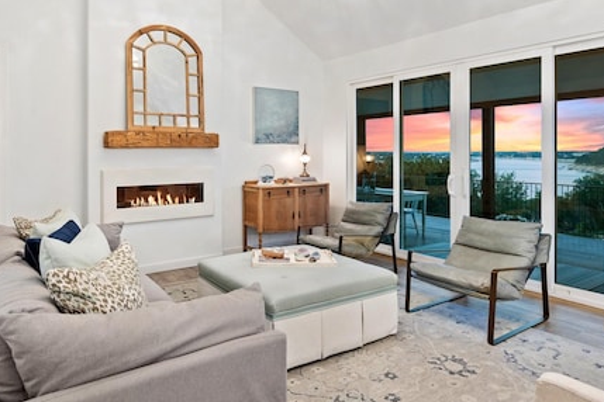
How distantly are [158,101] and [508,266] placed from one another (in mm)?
3644

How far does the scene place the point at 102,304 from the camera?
1.52m

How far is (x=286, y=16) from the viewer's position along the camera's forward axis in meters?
5.55

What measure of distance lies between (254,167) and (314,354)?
3.30 m

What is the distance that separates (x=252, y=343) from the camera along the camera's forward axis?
1507mm

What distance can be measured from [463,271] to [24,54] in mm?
4329

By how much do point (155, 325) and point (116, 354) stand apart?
0.14 meters

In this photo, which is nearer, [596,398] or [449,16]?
[596,398]

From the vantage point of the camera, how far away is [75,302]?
1489 mm

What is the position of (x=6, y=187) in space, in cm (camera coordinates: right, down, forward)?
(-278, -12, 391)

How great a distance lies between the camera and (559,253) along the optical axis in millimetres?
4127

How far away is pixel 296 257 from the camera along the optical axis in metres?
3.35

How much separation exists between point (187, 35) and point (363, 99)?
238 centimetres

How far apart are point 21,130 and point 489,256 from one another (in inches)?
169

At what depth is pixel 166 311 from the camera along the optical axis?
1429 millimetres

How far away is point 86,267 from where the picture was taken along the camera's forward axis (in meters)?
1.88

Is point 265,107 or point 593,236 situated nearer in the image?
point 593,236

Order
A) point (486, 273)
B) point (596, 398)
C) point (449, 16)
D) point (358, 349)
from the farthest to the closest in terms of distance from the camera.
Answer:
1. point (449, 16)
2. point (486, 273)
3. point (358, 349)
4. point (596, 398)

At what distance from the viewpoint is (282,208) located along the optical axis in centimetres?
541

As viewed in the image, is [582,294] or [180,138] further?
[180,138]

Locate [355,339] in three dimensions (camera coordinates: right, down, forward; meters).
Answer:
(0.33, 0.87, 2.91)

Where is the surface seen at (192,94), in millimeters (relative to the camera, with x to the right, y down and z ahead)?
(-1255, -1212, 4824)

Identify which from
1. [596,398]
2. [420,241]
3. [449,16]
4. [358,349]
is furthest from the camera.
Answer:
[420,241]
